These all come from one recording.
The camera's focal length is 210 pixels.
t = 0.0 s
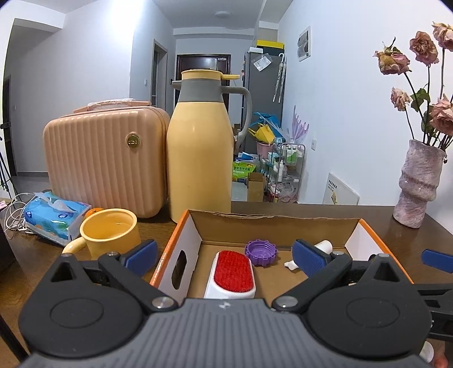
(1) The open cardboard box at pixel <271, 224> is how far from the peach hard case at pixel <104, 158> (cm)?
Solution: 34.0
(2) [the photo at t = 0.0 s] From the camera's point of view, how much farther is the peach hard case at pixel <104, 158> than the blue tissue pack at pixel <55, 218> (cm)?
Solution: 7.1
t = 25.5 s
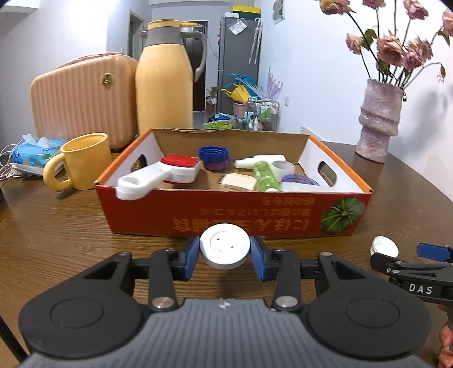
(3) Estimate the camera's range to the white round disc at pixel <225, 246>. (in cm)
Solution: 13.0
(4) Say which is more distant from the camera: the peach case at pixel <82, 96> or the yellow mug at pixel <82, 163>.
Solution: peach case
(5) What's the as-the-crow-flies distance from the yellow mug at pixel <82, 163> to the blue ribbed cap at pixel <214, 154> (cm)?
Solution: 22.8
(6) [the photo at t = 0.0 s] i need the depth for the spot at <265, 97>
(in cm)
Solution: 267.0
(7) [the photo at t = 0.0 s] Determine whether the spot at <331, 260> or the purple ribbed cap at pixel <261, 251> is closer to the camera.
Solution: spot at <331, 260>
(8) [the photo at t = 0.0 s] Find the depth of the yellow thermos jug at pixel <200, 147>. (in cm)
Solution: 37.5
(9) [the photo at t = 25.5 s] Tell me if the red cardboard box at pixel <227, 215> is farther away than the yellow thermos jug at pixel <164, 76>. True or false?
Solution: false
